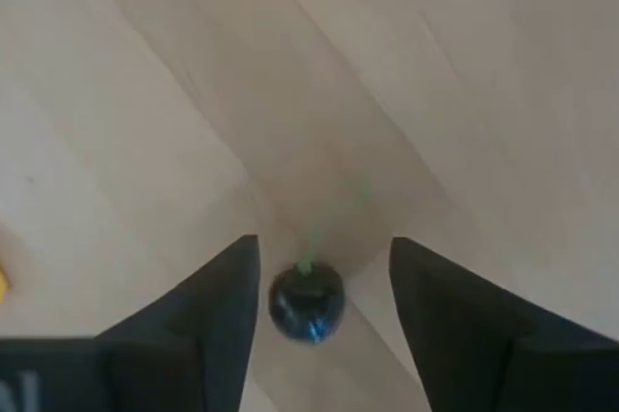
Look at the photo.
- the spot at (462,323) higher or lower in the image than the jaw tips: Lower.
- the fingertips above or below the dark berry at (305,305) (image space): Above.
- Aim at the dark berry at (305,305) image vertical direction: Down.
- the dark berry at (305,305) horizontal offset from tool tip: Left 0.6 cm.
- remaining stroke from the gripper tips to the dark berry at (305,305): 0.6 cm.
